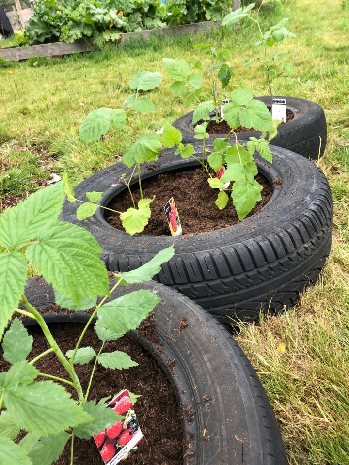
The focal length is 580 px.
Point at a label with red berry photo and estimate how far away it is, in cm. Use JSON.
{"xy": [173, 218], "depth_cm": 132.2}
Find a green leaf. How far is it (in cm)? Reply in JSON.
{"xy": [44, 408], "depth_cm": 72.3}
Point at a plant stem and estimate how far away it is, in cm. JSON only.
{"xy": [55, 347], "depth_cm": 81.7}
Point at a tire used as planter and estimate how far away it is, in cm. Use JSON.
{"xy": [233, 249], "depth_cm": 117.2}
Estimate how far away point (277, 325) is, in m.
1.244
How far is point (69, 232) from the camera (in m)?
0.744
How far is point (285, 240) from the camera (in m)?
1.192
